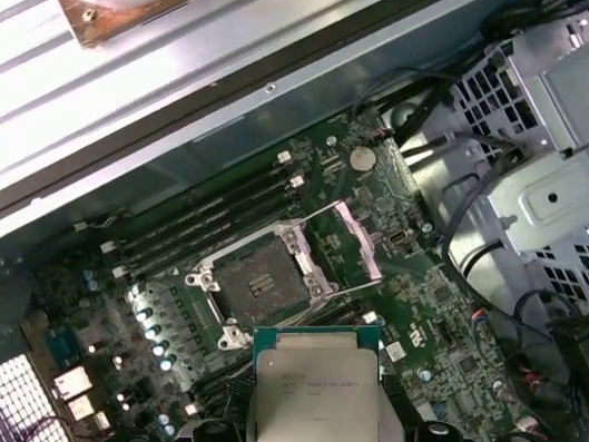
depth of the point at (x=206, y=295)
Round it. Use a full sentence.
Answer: From the lens, the point at (x=206, y=295) is about 13 in away.
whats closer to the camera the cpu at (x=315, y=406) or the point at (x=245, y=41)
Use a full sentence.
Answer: Weighing the cpu at (x=315, y=406) against the point at (x=245, y=41) for camera distance, the nearer is the cpu at (x=315, y=406).
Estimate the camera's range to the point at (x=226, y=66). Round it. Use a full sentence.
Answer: Measured from the camera, the point at (x=226, y=66) is 14 in away.
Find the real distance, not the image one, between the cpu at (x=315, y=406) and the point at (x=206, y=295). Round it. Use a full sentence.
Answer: The direct distance between the cpu at (x=315, y=406) and the point at (x=206, y=295) works out to 8 in.
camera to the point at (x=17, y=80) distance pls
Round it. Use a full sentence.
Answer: The scene depth at the point at (x=17, y=80) is 14 in.
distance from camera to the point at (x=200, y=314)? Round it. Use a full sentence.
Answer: Along the camera's viewing axis, the point at (x=200, y=314) is 13 in out.
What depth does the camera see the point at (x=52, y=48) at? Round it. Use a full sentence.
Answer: In this image, the depth of the point at (x=52, y=48) is roughly 14 in.
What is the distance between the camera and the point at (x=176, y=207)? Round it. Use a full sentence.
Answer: The camera sees the point at (x=176, y=207) at a depth of 13 in.
